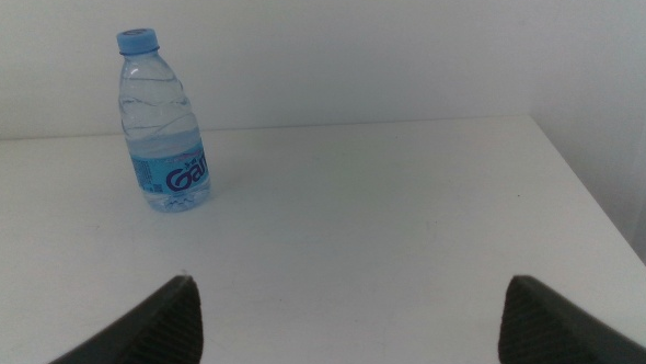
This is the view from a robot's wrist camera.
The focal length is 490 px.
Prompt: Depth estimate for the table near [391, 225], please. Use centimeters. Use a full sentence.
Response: In camera coordinates, the table near [391, 225] has a depth of 44.6 cm.

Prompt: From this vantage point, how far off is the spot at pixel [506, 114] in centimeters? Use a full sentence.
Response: The distance from the camera to the spot at pixel [506, 114] is 63.5 cm.

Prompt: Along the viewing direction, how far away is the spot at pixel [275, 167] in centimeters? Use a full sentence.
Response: The spot at pixel [275, 167] sits 55.4 cm from the camera.

